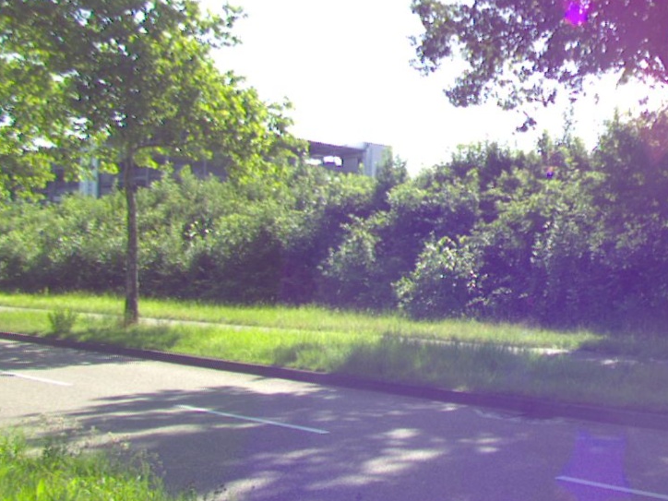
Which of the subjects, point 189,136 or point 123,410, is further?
point 189,136

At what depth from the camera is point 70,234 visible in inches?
2174

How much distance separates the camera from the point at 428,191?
120 ft

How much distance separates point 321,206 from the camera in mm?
39067

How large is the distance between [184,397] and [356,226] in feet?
86.3

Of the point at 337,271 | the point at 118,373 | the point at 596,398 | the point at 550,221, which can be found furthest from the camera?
the point at 337,271

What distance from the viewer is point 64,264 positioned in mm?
51686

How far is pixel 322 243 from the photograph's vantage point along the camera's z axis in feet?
126

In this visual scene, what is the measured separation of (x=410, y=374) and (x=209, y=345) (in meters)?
5.97

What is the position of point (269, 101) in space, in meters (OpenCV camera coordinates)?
(-1.64, -3.94, 25.95)

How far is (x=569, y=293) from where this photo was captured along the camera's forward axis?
26.0m

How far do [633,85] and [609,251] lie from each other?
4887 mm

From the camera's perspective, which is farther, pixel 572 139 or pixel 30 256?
pixel 30 256

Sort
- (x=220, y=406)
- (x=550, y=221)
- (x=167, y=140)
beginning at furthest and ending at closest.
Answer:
(x=550, y=221) → (x=167, y=140) → (x=220, y=406)

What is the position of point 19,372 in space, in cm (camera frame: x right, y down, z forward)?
(-503, 195, 1660)

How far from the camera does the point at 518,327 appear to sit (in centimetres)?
2598

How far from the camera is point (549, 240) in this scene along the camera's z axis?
27754 mm

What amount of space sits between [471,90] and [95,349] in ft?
35.8

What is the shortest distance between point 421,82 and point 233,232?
17.4m

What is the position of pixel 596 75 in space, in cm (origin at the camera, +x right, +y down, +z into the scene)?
(525, -344, 1792)

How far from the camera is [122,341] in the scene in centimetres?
2065

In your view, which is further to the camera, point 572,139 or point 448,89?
point 572,139

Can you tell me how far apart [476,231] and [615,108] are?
6987mm
